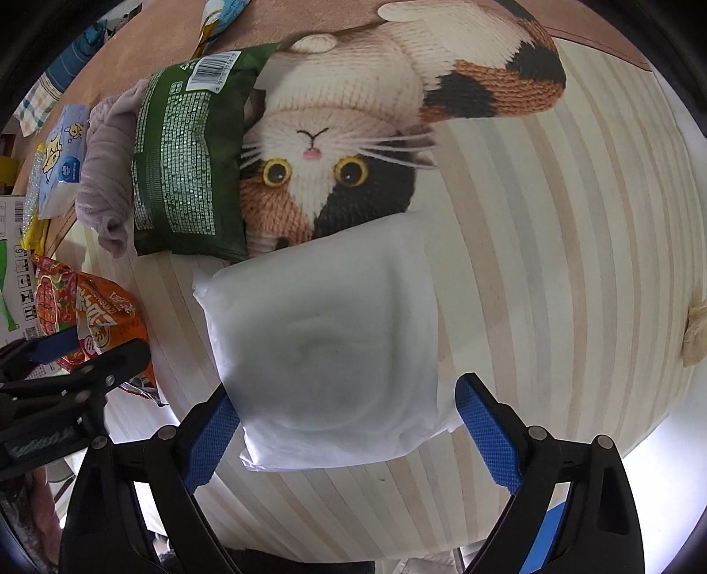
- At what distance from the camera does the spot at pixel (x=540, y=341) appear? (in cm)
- Roughly 10.4 centimetres.
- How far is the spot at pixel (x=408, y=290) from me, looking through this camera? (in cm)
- Roughly 8.2 centimetres.
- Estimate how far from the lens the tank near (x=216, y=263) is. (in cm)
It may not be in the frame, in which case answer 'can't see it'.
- can't see it
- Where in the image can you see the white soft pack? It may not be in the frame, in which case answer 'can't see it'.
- (x=327, y=353)
